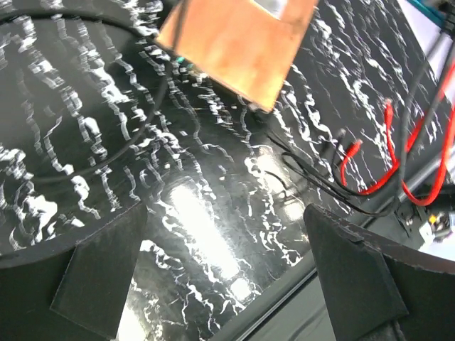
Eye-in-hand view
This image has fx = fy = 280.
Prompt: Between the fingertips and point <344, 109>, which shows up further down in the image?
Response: The fingertips.

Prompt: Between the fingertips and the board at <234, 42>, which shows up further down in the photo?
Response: The fingertips.

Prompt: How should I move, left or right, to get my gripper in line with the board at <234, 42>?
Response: Right.

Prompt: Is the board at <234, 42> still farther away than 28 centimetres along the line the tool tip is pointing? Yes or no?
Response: Yes.

